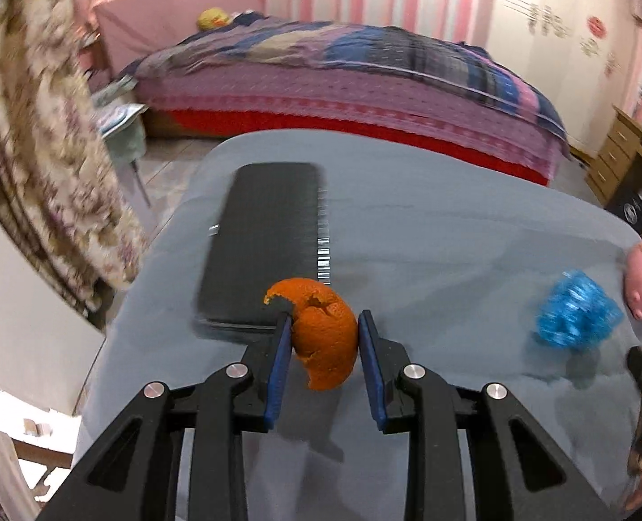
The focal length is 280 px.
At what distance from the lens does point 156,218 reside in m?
0.914

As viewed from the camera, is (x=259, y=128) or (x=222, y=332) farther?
(x=259, y=128)

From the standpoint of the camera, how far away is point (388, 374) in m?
0.076

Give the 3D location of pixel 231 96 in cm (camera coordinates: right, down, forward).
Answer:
(-38.9, -70.2, 99.3)

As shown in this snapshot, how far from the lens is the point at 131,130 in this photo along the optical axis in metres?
0.604

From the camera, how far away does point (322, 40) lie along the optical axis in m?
0.877

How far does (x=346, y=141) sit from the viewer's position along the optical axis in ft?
0.955

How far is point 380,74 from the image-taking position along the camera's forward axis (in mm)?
809

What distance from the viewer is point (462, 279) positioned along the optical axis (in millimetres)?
184

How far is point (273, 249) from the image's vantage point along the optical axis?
188 mm

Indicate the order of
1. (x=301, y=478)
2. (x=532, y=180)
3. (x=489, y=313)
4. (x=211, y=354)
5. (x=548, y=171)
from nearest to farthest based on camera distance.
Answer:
(x=301, y=478)
(x=211, y=354)
(x=489, y=313)
(x=548, y=171)
(x=532, y=180)

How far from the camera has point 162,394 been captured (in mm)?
60

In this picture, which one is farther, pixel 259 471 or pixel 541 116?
pixel 541 116

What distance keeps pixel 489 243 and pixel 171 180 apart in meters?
1.258

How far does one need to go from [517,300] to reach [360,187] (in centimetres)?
17.1

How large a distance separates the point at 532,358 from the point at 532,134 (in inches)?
41.26

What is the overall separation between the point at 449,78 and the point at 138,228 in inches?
44.91

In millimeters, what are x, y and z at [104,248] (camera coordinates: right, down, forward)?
(-537, -25, 533)

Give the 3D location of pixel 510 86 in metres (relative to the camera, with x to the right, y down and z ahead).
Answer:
(0.716, -0.649, 0.703)

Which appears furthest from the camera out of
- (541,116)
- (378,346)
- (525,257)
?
(541,116)

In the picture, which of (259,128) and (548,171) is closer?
(548,171)

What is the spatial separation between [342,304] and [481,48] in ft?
8.437

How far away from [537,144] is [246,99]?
121.4 centimetres
